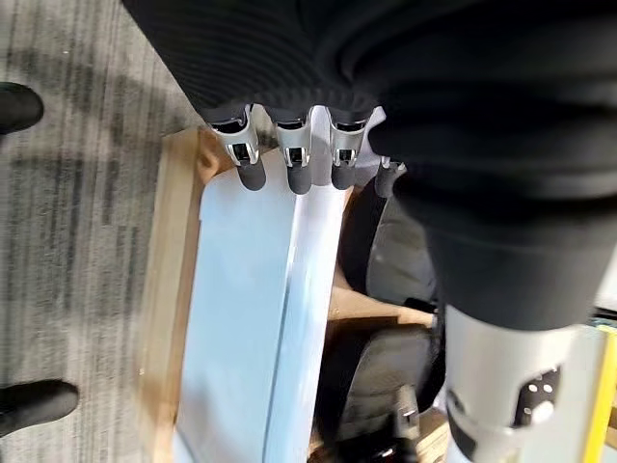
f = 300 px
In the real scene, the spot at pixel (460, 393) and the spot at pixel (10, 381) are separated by 703 mm, point to point.
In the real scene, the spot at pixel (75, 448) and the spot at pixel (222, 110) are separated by 751 mm, point to point.
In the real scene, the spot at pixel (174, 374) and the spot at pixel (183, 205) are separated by 247 mm, point to point.
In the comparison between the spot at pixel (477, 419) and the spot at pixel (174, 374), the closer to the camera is the spot at pixel (477, 419).
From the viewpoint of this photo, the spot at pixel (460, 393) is 77 mm away.
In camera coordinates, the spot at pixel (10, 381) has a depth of 490 mm.
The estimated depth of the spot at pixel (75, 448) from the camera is 560 mm.
